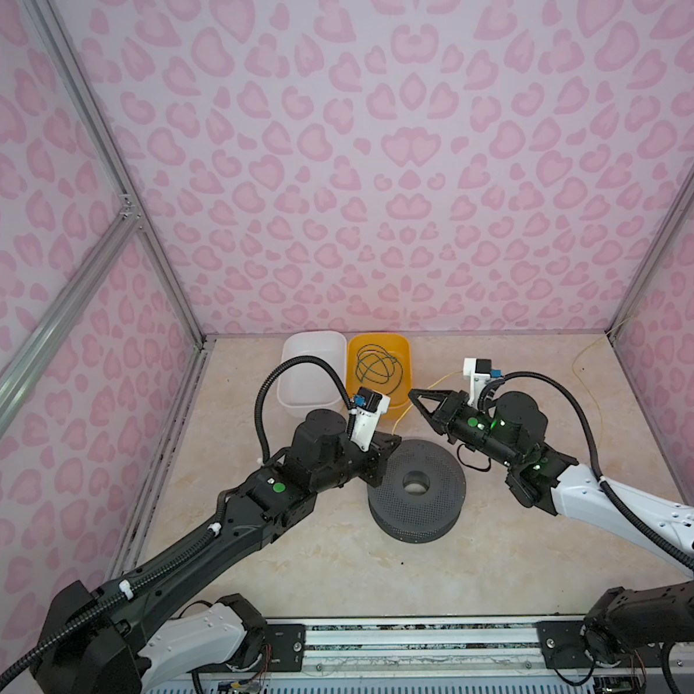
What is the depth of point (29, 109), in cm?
69.4
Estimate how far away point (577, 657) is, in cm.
73.3
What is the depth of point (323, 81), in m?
0.796
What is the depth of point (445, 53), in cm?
77.4
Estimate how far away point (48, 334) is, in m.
0.690
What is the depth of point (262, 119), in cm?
84.5
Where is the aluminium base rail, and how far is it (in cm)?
(395, 658), 74.1 cm
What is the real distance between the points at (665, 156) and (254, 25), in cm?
82.3
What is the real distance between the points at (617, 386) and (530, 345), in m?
0.241
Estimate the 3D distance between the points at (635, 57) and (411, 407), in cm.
73.5
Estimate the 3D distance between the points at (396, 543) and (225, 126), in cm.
88.6
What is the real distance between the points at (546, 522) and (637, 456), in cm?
28.8
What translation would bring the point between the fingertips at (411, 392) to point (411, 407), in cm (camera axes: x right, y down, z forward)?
-0.2, 2.6, -1.4
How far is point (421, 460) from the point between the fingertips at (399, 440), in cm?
17.3
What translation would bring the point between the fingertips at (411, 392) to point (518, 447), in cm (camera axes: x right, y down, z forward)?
14.0, 7.1, -14.5
